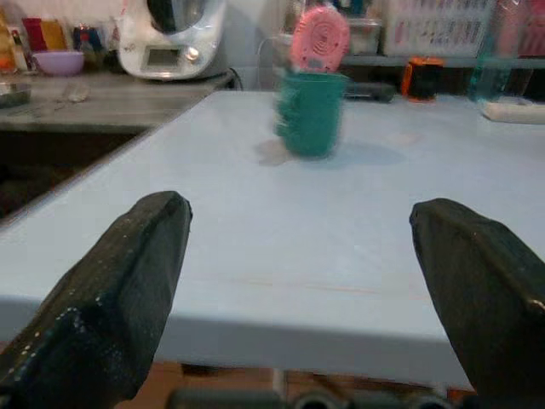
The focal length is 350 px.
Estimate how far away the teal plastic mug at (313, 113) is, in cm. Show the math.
Actual span ~ 7.0 cm
Endpoints: (278, 107), (338, 118)
Span in the image = sqrt((338 - 278)**2 + (118 - 107)**2) = 61 px
Distance from the camera = focal length * actual span / span in the image = 350 * 7.0 / 61 = 40.2 cm
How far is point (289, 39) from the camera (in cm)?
88.7
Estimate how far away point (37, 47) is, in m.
1.13
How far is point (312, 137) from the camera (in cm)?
40.2
